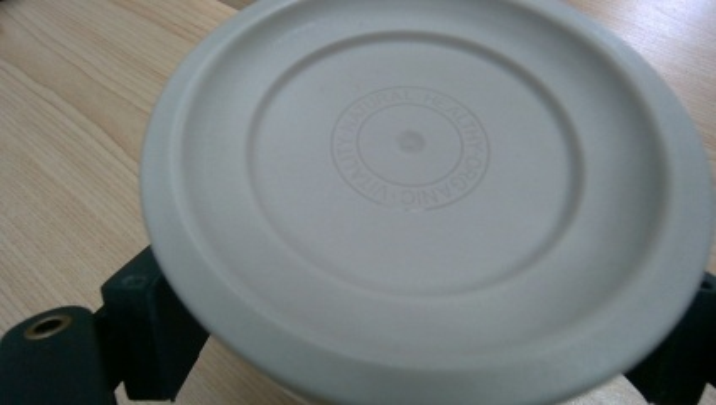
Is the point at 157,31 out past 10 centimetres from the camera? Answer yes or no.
Yes.
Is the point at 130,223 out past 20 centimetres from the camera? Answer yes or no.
No.
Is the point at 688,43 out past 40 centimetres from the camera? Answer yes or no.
No.
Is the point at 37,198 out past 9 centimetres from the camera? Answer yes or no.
Yes.
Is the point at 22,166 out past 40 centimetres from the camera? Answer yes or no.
No.
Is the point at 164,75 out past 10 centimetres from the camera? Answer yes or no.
Yes.
